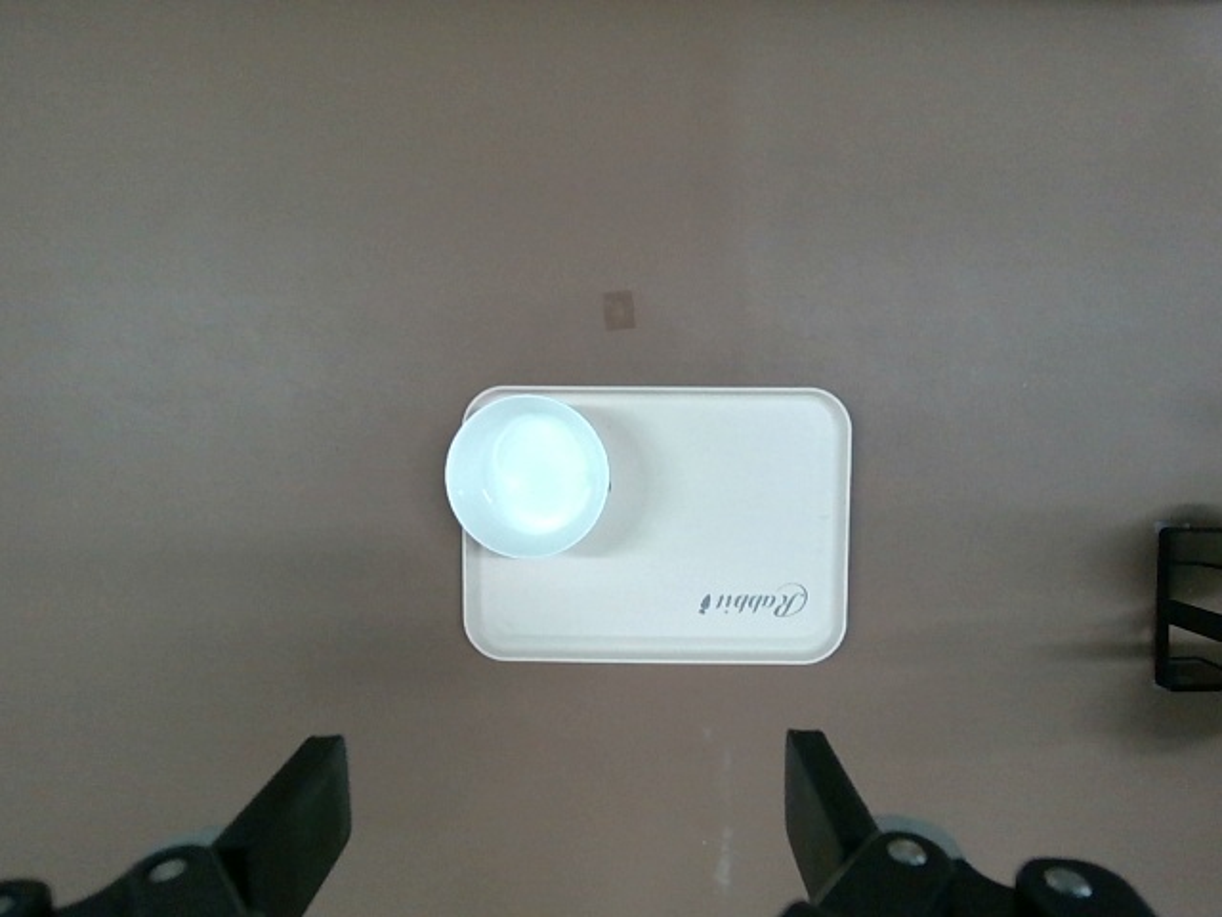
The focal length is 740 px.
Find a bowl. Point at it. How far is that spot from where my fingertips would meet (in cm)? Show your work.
Where the fingertips would meet: pixel (570, 746), depth ≈ 16.4 cm
Bowl: pixel (526, 476), depth ≈ 57.5 cm
Forward = object depth - fingertip depth = 57.5 - 16.4 = 41.1 cm
Right of the fingertips ≈ -6.0 cm
Down from the fingertips ≈ -5.5 cm
Total distance = √(forward² + right² + down²) = √(41.1² + (-6.0)² + (-5.5)²) = 41.9 cm
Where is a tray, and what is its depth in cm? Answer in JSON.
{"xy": [726, 537], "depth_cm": 59.1}
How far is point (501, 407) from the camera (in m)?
0.546
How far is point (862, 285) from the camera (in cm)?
57.9
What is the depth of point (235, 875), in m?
0.109
